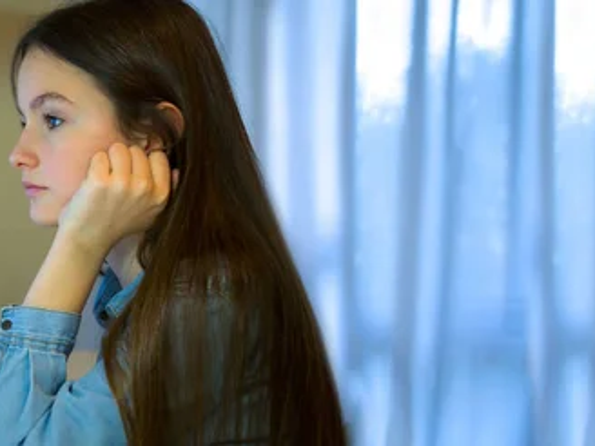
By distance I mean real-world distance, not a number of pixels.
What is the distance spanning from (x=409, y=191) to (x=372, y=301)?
286mm

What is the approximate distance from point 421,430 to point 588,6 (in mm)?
1125

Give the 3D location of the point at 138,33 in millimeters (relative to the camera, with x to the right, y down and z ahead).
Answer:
(-151, -181, 819)

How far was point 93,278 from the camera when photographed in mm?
789

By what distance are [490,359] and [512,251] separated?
28cm

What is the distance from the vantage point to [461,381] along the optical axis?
218cm

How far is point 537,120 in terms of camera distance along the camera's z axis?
84.9 inches

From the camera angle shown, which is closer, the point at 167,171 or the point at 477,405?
the point at 167,171

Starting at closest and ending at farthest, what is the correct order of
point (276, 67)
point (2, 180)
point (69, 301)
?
point (69, 301) → point (2, 180) → point (276, 67)

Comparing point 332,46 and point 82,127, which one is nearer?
point 82,127

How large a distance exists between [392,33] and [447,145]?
1.00ft

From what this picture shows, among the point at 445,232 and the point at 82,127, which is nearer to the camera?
the point at 82,127

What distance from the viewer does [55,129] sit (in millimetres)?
815

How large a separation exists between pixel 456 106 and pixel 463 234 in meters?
0.32

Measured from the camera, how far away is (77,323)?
767mm

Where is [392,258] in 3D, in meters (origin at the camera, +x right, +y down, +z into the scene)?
(0.23, 0.09, 2.14)

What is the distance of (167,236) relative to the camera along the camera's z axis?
0.79 m

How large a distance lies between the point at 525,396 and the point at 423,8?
987mm

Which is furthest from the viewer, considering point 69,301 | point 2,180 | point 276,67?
point 276,67

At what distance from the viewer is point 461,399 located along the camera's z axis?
2.18 meters

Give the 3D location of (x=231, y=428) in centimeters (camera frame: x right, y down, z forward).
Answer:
(-6, 18, 77)

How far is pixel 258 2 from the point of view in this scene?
6.82 feet

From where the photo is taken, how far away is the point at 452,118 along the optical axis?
214 centimetres
